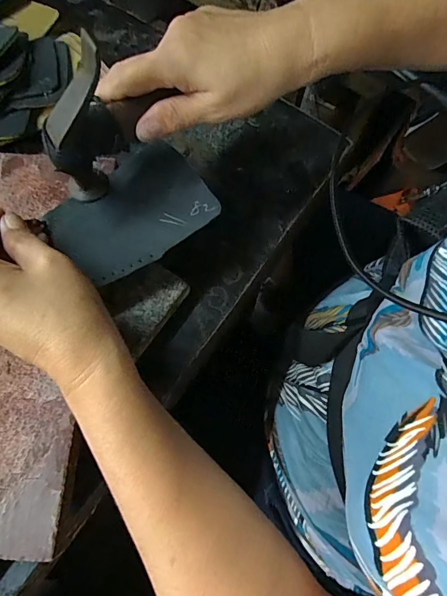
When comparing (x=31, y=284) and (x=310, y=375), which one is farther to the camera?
(x=310, y=375)

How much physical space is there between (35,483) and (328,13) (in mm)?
341

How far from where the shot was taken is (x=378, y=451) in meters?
0.210

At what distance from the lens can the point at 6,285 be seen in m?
0.208

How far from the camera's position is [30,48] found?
0.384 m

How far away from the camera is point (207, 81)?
0.783 feet

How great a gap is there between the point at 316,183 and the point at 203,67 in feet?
0.501

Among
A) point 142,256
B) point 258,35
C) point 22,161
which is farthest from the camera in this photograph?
point 22,161

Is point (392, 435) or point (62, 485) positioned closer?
point (392, 435)

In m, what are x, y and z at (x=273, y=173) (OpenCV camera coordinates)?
(0.046, -0.114, 0.354)

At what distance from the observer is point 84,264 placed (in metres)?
0.280

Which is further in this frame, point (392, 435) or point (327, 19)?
point (327, 19)

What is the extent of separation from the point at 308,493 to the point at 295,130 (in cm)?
33.1

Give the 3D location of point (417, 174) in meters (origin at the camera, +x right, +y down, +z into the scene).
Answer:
(0.447, -0.284, 0.889)

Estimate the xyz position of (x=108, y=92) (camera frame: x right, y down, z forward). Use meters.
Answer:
(-0.074, -0.132, 0.248)

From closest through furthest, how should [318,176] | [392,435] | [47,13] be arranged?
[392,435], [318,176], [47,13]

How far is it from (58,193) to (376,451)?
0.282 meters

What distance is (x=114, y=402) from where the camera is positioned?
8.39 inches

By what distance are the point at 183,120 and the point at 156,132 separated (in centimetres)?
2.0

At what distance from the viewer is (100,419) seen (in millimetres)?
212

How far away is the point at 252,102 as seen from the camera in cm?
24.8

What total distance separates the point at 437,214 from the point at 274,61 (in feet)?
0.583

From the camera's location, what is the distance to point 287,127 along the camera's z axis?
1.192ft
